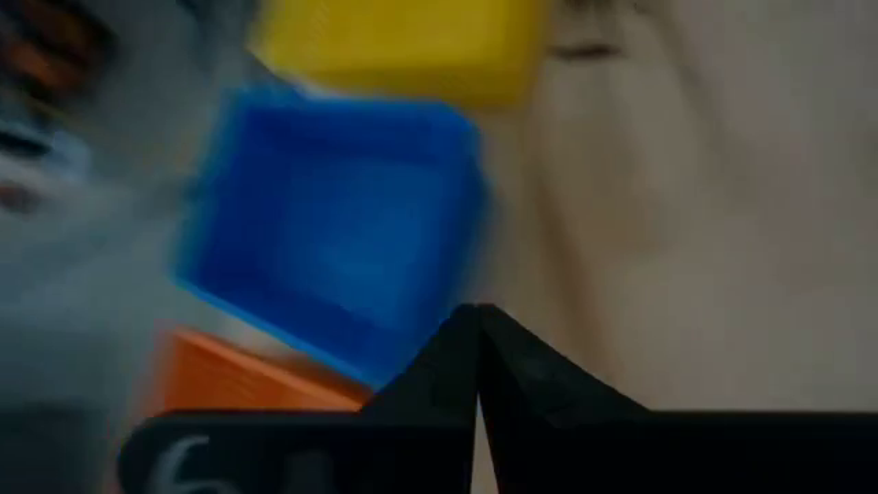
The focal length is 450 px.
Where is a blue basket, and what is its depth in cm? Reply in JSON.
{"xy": [334, 224], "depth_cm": 26.4}
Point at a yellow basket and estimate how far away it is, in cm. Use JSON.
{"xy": [473, 55], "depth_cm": 22.9}
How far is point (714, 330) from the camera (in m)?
0.298
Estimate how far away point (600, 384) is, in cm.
6.7
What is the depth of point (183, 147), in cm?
228.4
